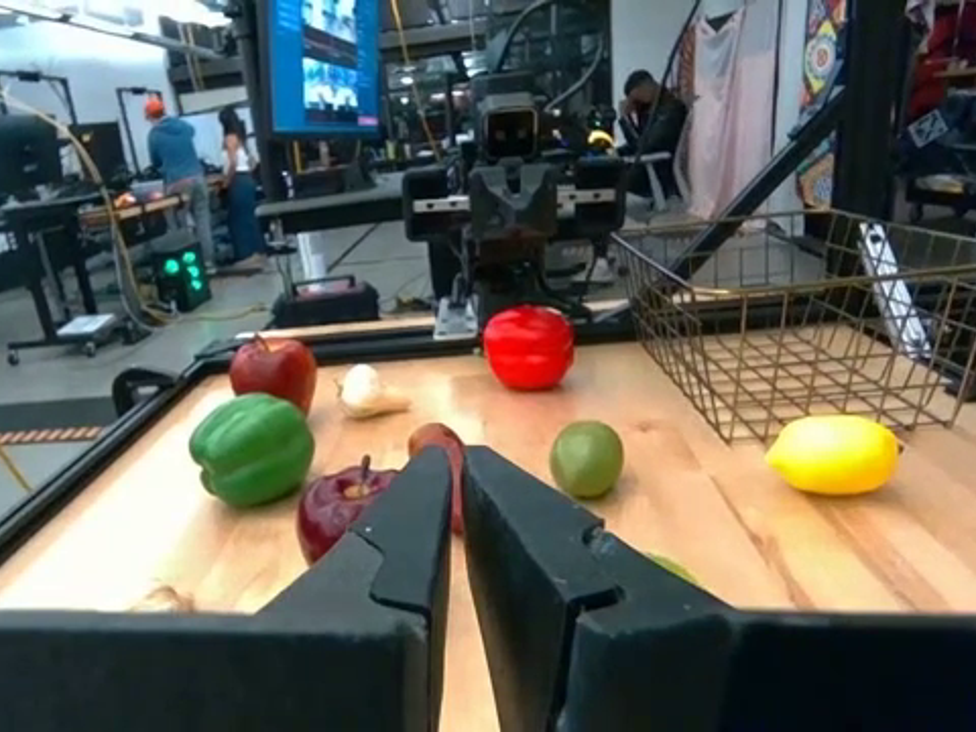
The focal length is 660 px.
Moving forward 40 centimeters along where it's aimed, does the hand stay short of the small green fruit at pixel (586, 458)?

No.

Gripper needs to go left or right to reach the small green fruit at pixel (586, 458)?

right

hmm, the yellow lemon at pixel (834, 450)... left of my hand or right?

right

Along the approach axis, how far is the yellow lemon at pixel (834, 450) ahead of the jaws? Measure in cm. No need to be exact. Number only.

27

